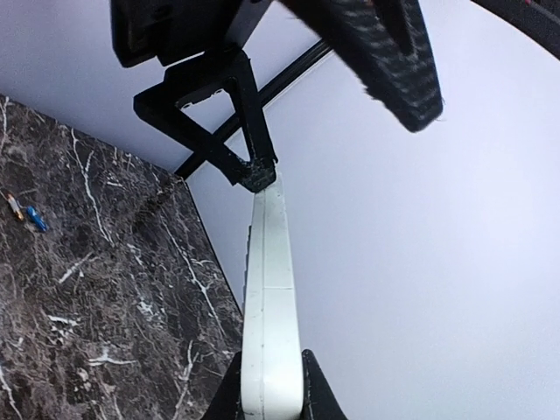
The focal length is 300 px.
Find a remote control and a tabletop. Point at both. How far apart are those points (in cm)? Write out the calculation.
Remote control: pixel (269, 289), depth ≈ 8.5 cm
Tabletop: pixel (87, 306), depth ≈ 33.2 cm
Difference in the image plane ≈ 26.4 cm
Depth difference = 33.2 - 8.5 = 24.7 cm
Distance = sqrt(difference in the image plane^2 + depth difference^2) = sqrt(26.4^2 + 24.7^2) = 36.2 cm
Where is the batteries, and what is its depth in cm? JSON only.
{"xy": [26, 210], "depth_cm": 32.4}
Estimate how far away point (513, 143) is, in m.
0.446
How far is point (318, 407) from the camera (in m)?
0.061
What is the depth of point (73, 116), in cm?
53.6
